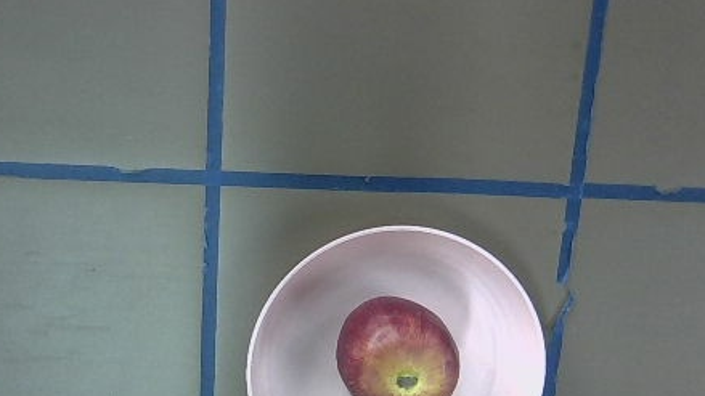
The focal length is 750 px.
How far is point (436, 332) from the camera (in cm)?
44.1
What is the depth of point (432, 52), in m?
0.47
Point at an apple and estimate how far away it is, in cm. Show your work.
Pixel: (397, 358)
Edges: (345, 383), (449, 331)
Apparent size = √((449 − 345)² + (383 − 331)²) = 116 px
True size ≈ 6.8 cm
Distance from the camera = focal length × true size ÷ apparent size = 750 × 6.8 ÷ 116 = 44.0 cm
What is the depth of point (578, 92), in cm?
47.8
